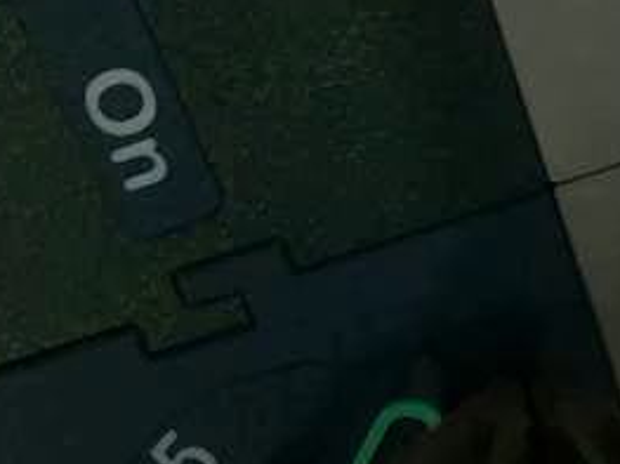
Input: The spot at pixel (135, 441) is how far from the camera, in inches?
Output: 6.1 inches
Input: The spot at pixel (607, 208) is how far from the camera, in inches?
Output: 5.2 inches
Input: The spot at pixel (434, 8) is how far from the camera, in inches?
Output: 5.0 inches
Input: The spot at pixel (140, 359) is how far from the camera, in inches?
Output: 5.9 inches
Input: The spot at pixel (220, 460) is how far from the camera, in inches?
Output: 6.1 inches
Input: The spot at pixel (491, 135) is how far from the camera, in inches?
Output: 5.2 inches
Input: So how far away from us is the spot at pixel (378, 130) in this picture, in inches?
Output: 5.2 inches
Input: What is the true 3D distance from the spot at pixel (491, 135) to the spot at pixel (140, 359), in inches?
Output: 2.4 inches
